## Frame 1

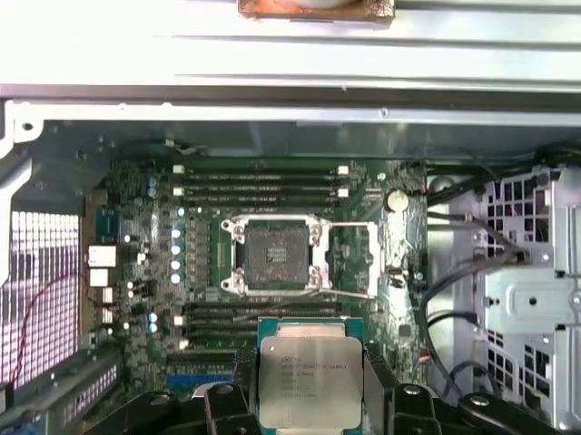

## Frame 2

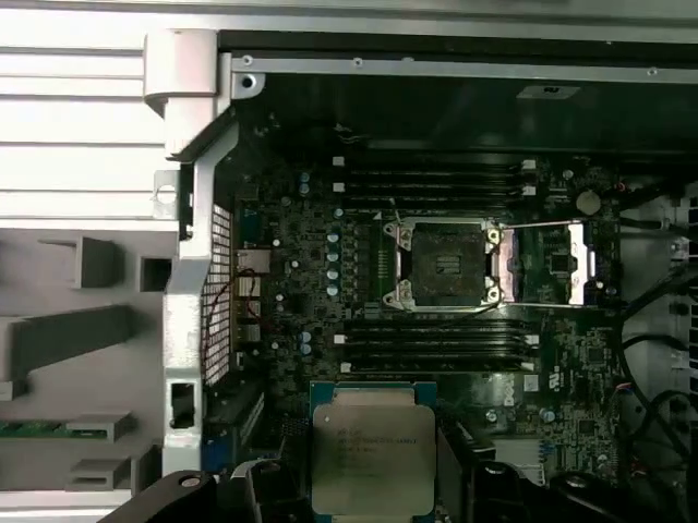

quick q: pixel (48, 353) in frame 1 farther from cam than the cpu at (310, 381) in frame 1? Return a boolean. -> true
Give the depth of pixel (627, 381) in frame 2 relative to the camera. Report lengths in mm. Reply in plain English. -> Around 346 mm.
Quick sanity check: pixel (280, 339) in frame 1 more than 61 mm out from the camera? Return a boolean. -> true
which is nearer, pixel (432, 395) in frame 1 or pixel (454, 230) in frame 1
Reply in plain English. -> That's pixel (432, 395) in frame 1.
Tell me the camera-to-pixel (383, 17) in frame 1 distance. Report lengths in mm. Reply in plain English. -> Pixel (383, 17) in frame 1 sits about 359 mm away.
